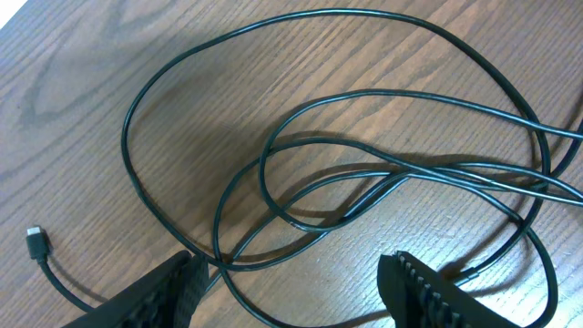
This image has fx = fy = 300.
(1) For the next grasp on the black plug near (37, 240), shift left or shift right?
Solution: left
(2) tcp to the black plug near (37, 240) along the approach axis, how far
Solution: about 0.118 m
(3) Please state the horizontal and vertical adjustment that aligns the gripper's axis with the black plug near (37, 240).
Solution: 0.210 m left / 0.091 m down
